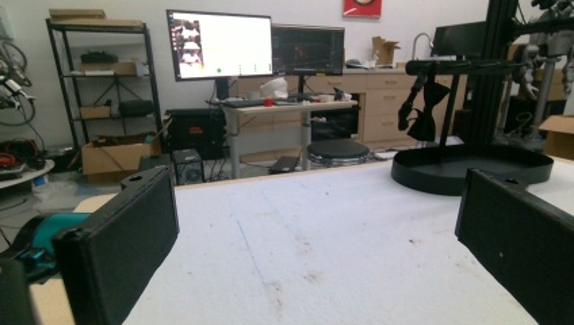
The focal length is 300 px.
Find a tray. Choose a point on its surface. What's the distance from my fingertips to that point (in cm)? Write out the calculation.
Where the fingertips would meet: pixel (312, 181), depth ≈ 11.4 cm
Tray: pixel (433, 183), depth ≈ 43.7 cm
Ahead = object depth - fingertip depth = 43.7 - 11.4 = 32.3 cm
Right of the fingertips ≈ 20.9 cm
Down from the fingertips ≈ 2.4 cm
Total distance = √(ahead² + right² + down²) = √(32.3² + 20.9² + 2.4²) = 38.5 cm
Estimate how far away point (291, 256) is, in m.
0.297
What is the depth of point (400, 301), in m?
0.237
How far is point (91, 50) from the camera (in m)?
2.657
